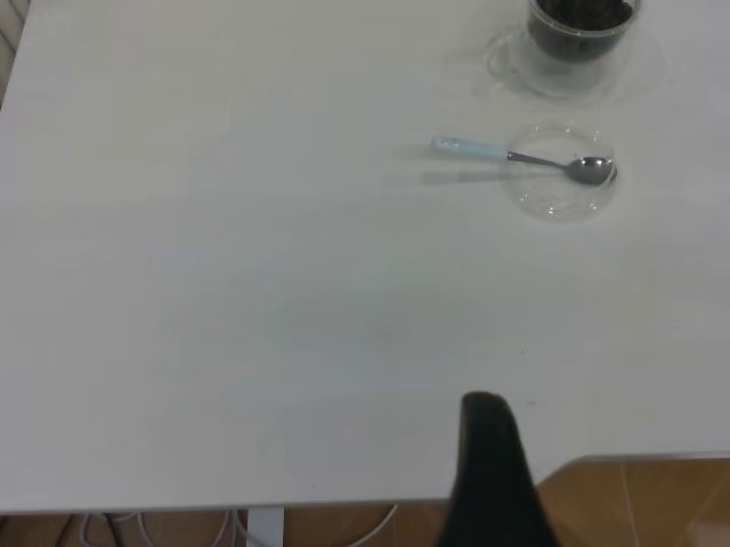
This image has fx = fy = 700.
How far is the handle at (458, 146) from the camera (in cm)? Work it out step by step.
True size ≈ 6.1 cm
Endpoints: (431, 142), (507, 154)
Apparent size = √((507 − 431)² + (154 − 142)²) = 77 px
Depth = focal length × true size / apparent size = 700 × 6.1 / 77 = 55.5 cm
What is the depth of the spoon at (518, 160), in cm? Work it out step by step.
True size ≈ 13.7 cm
Endpoints: (435, 150), (610, 173)
Apparent size = √((610 − 435)² + (173 − 150)²) = 177 px
Depth = focal length × true size / apparent size = 700 × 13.7 / 177 = 54.2 cm
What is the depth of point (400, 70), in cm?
59.9
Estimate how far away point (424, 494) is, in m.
0.449
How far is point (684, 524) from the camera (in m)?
1.121
